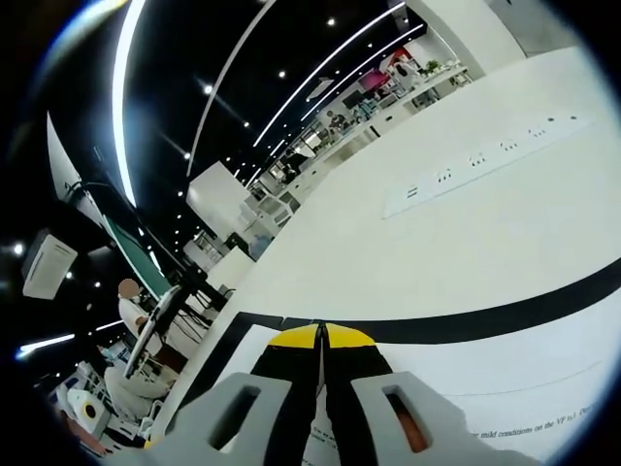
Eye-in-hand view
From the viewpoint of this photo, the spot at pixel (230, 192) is 4.3 m away.
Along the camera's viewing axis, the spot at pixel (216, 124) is 3.4 m out.
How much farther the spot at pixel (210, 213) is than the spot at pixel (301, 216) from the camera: 3.5 m.
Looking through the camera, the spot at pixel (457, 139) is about 0.2 m away.
